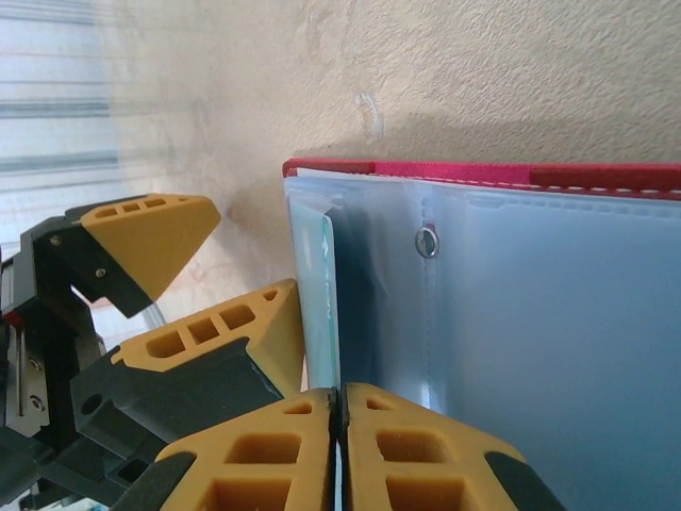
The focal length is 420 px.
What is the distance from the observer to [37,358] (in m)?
0.145

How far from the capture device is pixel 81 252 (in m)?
0.201

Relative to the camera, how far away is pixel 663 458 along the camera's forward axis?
0.066 m

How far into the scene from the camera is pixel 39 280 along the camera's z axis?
16.6 cm

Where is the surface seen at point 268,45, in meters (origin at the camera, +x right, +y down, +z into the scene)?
(-0.025, -0.075, 0.151)

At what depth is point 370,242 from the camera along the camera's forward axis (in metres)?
0.117

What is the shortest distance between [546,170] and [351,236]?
5.9 cm

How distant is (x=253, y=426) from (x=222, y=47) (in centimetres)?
17.2

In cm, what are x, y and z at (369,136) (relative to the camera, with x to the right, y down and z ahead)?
(0.9, -3.2, 11.5)

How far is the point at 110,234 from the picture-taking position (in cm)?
20.4

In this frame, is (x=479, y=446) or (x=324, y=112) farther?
(x=324, y=112)

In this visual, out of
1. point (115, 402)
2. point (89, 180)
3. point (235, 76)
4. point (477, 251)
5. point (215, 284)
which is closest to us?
point (477, 251)

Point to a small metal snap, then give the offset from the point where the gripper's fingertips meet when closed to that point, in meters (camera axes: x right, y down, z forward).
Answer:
[427,243], offset (0.020, -0.036, 0.005)

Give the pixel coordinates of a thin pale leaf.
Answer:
(329,309)

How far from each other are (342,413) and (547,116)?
0.225 ft

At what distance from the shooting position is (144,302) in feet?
0.752

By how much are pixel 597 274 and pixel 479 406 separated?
43mm

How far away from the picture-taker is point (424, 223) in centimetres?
9.9

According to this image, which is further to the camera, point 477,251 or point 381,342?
point 381,342
